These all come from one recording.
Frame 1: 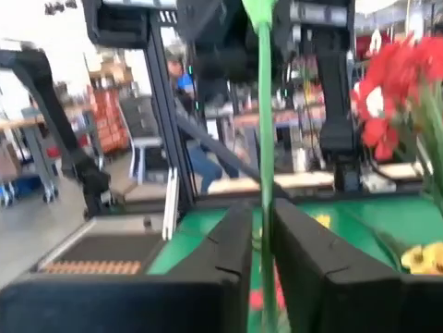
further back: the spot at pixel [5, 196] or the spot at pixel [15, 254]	the spot at pixel [5, 196]
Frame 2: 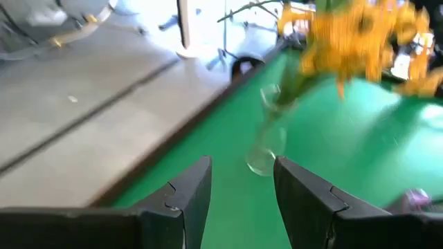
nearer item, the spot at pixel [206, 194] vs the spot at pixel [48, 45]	the spot at pixel [206, 194]
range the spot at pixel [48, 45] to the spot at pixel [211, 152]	3.11 metres
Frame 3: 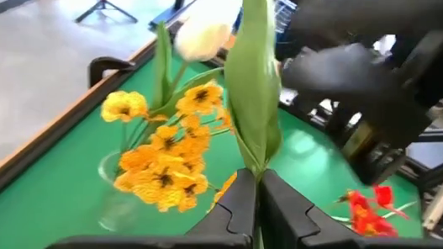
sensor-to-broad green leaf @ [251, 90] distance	0.11 metres
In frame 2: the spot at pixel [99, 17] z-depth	3.10 metres
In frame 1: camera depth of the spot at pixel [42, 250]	2.49 metres
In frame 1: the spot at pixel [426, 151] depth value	0.20 metres
